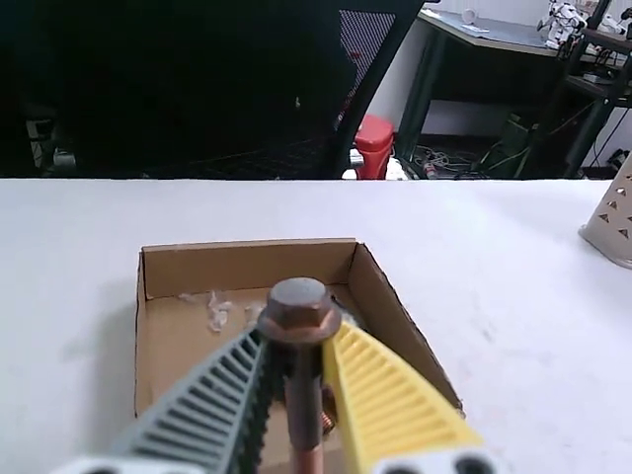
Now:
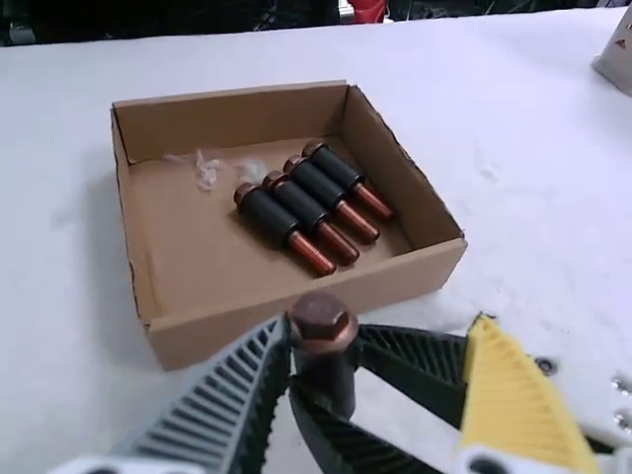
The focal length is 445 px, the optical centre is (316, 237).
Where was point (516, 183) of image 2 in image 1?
[512, 345]
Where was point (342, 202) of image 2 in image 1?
hidden
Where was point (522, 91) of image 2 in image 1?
[515, 254]
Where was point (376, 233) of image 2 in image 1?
hidden
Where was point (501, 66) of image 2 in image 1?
[495, 229]
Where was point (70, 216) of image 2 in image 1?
[83, 349]
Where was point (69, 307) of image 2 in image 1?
[67, 448]
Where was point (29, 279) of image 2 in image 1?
[32, 413]
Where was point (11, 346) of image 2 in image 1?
out of view
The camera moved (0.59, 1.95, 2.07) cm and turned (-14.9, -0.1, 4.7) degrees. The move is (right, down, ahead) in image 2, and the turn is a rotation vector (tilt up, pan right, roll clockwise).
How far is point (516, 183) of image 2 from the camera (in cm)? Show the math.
Match in image 1: (512, 345)
Lens distortion: small
Without the rotation = (512, 345) rotated by (14.9, 0.1, -4.7) degrees = (512, 211)
Parallax in y = 211 - 183 = 28 px
Pixels from centre = 211 - 237 = -26 px
Depth = (focal length × move down - pixels from centre × move ahead) / parallax = (445 × 1.95 - (-26) × 2.07) / 28 = (867.75 - (-53.82)) / 28 = 921.57 / 28 = 32.9 cm
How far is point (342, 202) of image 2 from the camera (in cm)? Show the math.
Match in image 1: hidden, so can't triangulate
Depth ≈ 27.5 cm
